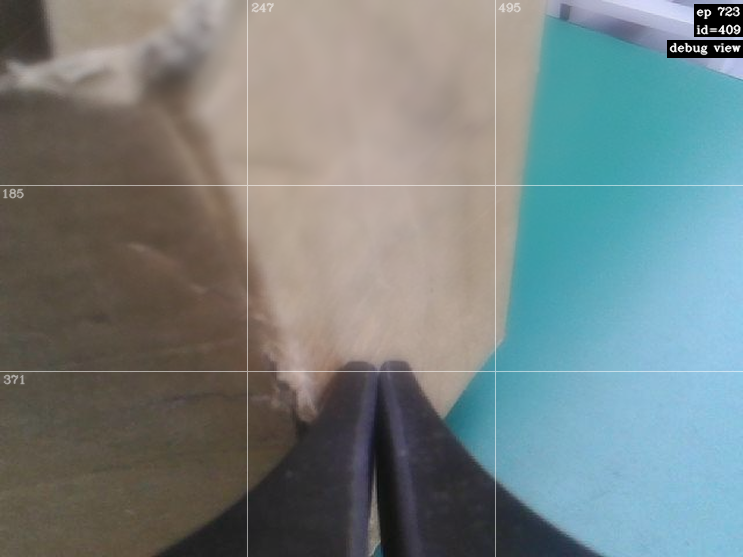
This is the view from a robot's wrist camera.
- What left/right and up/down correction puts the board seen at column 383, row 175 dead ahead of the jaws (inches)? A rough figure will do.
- right by 0 in and up by 2 in
